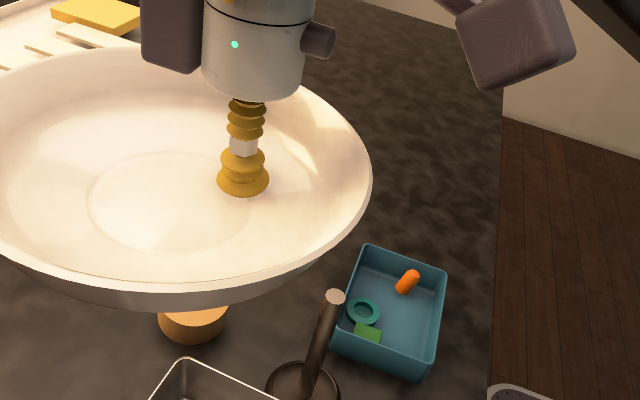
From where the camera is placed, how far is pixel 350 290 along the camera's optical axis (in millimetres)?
740

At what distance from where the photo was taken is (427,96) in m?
1.29

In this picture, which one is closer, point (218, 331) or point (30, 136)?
point (30, 136)

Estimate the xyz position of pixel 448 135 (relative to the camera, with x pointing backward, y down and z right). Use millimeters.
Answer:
(-1159, -147, 292)

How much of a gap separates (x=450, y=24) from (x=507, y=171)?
3.268ft

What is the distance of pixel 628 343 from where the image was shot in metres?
2.00

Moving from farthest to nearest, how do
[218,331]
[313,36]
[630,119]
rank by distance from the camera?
[630,119]
[218,331]
[313,36]

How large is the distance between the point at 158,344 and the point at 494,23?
0.58m

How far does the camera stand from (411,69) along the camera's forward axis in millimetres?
1405

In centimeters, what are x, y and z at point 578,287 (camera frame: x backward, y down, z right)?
(-219.8, 37.8, 111.5)

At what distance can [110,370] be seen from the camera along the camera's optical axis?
1.913ft

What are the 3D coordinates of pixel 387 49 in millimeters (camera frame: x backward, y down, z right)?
(-1483, -438, 196)

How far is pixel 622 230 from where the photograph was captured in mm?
2596

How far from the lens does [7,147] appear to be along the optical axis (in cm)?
20.5

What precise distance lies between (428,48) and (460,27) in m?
1.49

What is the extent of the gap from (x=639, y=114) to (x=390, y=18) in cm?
220.3

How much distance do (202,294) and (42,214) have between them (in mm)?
86

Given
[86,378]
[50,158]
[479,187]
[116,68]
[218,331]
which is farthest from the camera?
[479,187]

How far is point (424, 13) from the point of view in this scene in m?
3.13

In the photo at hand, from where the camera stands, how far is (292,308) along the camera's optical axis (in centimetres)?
70.0

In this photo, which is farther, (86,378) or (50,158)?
(86,378)

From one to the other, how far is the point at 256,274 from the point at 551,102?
345.2cm

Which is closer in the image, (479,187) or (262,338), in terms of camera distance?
(262,338)
